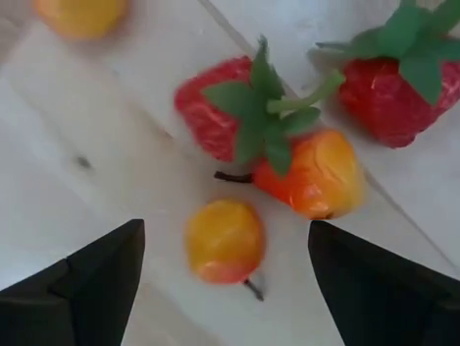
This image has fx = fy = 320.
<question>In three-dimensional space, how far apart are the small orange fruit at pixel x=223, y=241 and the strawberry at pixel x=222, y=118? Round it. Spell it out.</question>
<answer>Four centimetres</answer>
<question>Can I get the width of the orange-red fruit at pixel x=315, y=177? Round it. Spell it out.</question>
<answer>Three centimetres</answer>
<question>the small orange fruit at pixel x=223, y=241, width
Round it. Spell it out.</question>
<answer>Three centimetres</answer>
<question>Estimate depth: the strawberry. Round it. Spell it out.</question>
<answer>Nine centimetres</answer>
